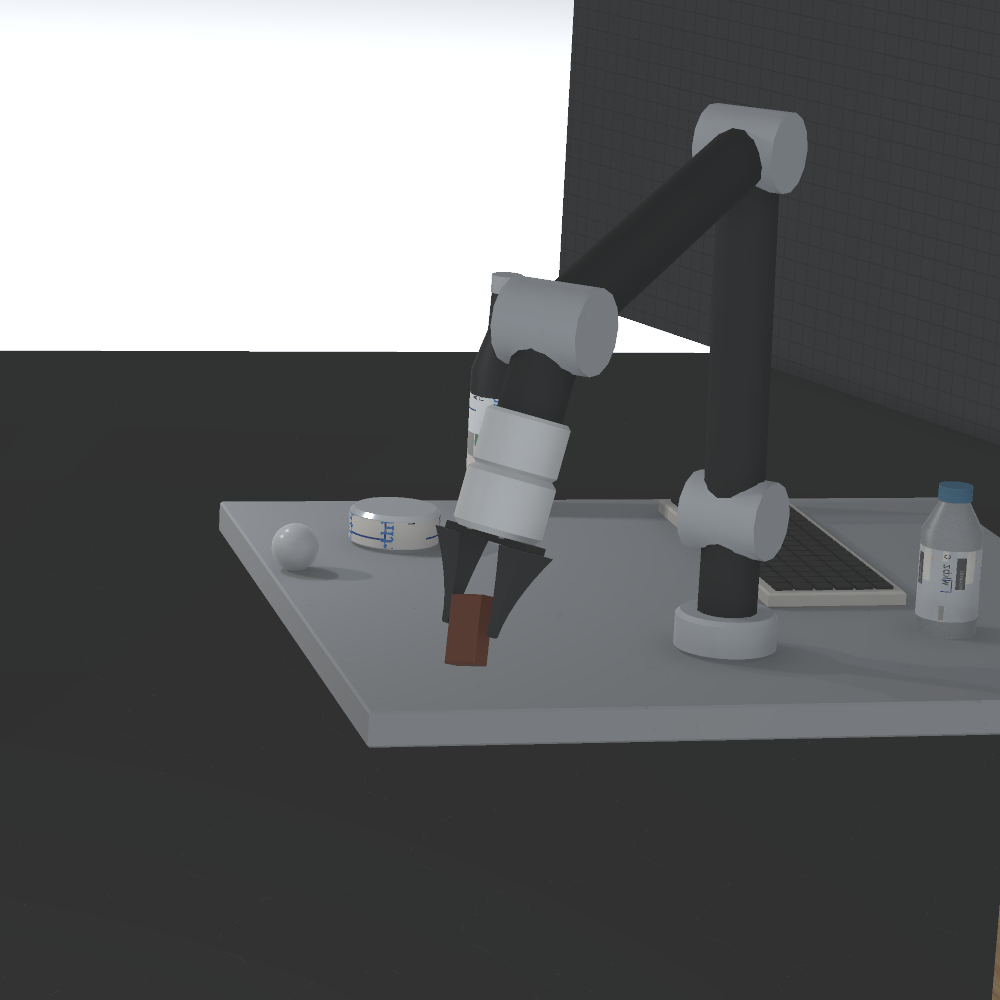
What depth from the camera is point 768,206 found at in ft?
10.797

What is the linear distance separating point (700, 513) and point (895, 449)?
4358mm

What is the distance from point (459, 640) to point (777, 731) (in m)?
0.368

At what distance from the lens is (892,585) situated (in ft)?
11.773

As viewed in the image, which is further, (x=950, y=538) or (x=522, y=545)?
(x=950, y=538)

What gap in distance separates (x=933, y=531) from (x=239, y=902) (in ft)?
5.521

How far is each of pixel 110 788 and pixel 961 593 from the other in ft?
6.928

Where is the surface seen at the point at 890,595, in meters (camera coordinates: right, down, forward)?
(0.351, 0.086, 3.577)

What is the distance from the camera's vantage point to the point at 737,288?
3305 millimetres

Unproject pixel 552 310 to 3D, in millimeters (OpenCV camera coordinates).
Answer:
(39, -142, 2977)

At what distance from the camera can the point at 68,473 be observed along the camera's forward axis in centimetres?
712.7

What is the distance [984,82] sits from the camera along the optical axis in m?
7.717

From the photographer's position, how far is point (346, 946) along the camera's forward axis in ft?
15.720

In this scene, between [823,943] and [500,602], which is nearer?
[500,602]

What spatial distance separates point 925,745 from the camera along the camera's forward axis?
5741mm

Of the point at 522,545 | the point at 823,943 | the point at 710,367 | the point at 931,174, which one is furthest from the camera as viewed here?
the point at 931,174

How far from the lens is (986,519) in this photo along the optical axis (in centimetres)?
714.3
